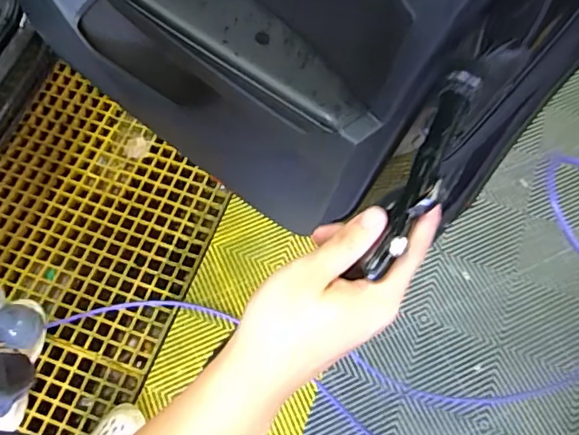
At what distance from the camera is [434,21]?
44.4 cm

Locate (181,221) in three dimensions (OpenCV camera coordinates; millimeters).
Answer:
(-299, 10, 1480)

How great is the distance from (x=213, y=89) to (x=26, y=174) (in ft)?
3.439

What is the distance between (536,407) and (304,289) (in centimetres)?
121.2

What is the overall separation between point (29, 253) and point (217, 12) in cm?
105.9

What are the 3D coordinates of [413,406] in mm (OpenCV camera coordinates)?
(295, 452, 1281)

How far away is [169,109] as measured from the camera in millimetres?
909

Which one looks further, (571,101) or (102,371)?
(571,101)

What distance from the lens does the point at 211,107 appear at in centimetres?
76.1

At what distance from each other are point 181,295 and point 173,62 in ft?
2.156

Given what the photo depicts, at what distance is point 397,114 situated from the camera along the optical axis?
0.557 metres

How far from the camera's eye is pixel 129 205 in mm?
1497

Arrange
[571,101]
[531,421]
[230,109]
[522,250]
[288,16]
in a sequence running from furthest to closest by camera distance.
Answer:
1. [571,101]
2. [522,250]
3. [531,421]
4. [230,109]
5. [288,16]

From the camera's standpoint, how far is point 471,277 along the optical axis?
143.5 cm

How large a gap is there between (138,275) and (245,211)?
0.334 meters

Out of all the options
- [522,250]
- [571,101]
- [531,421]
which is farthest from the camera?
[571,101]

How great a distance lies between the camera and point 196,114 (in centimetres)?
83.8

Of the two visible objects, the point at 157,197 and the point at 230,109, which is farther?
the point at 157,197

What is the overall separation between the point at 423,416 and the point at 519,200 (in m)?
0.680

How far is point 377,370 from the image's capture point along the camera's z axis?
51.50 inches

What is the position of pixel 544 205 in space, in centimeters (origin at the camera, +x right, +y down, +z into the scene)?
(72.0, -3.3, 151.6)

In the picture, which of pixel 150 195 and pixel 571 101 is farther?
pixel 571 101

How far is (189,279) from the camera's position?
1.417 metres
